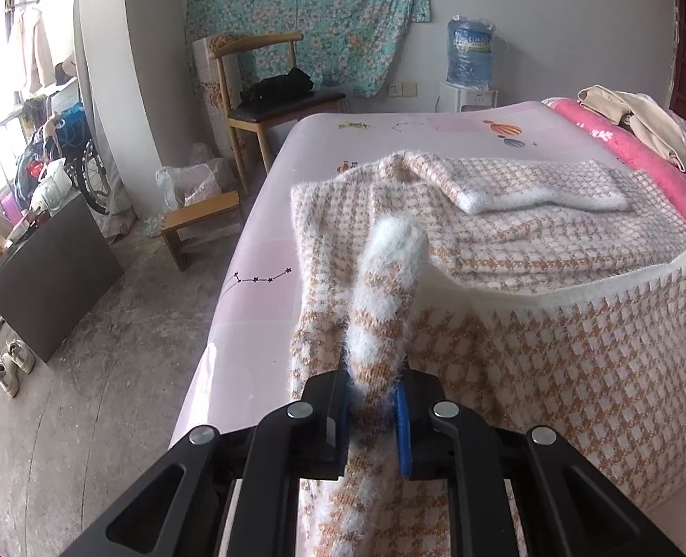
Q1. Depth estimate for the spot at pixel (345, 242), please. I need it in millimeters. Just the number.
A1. 260

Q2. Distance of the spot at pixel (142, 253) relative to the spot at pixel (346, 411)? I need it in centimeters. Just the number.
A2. 139.8

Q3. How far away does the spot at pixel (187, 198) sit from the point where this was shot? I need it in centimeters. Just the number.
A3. 125.5

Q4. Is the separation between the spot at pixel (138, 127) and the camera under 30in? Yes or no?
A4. No.

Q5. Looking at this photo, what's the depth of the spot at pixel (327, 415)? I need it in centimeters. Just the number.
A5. 7.9

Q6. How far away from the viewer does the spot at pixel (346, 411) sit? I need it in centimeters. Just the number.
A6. 8.3

